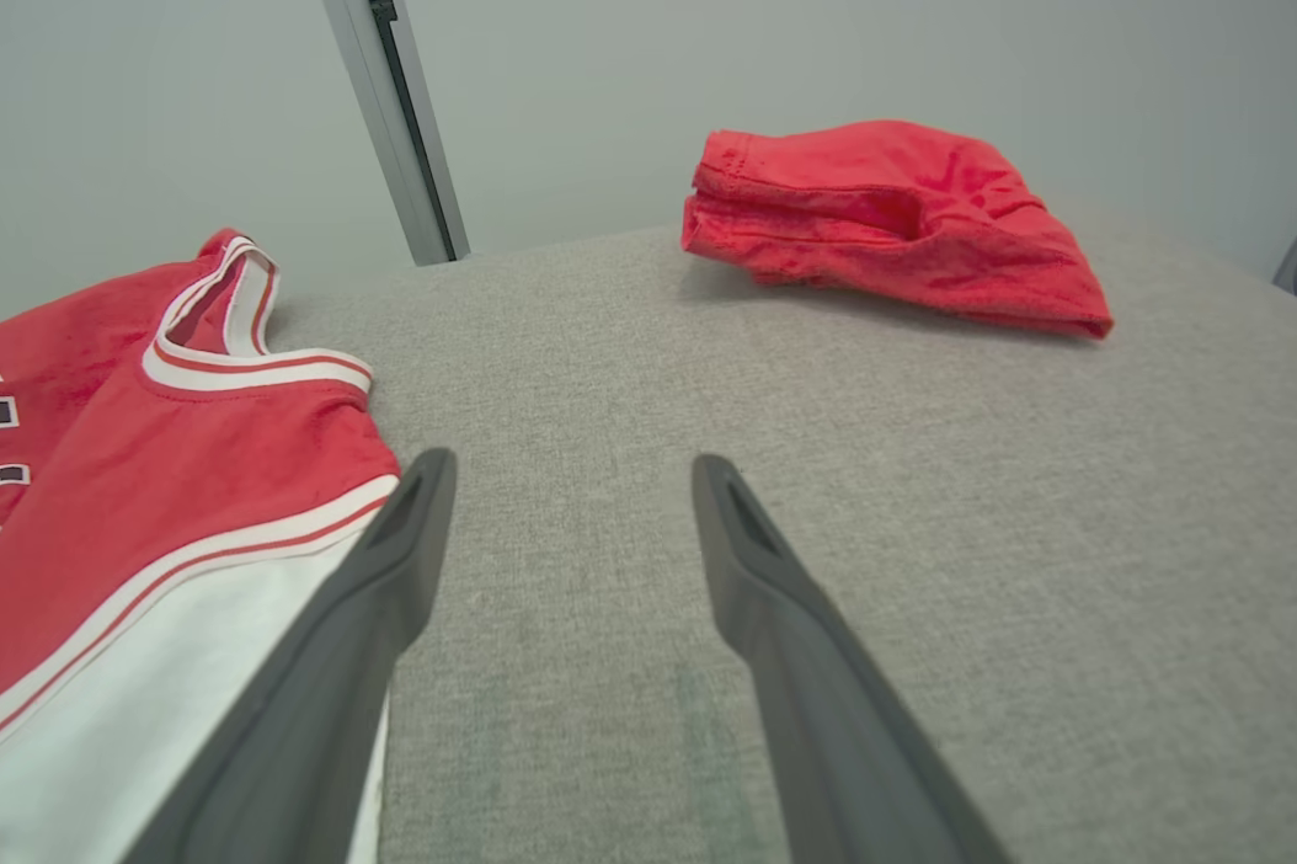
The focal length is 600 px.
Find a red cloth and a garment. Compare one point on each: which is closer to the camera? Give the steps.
Red cloth: at (881, 207), depth ≈ 22.5 cm
Garment: at (94, 488), depth ≈ 19.0 cm
Compare the depths: 19.0 < 22.5
Closer: garment
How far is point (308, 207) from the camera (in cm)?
62.0
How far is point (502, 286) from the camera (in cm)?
31.7
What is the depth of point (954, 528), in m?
0.160
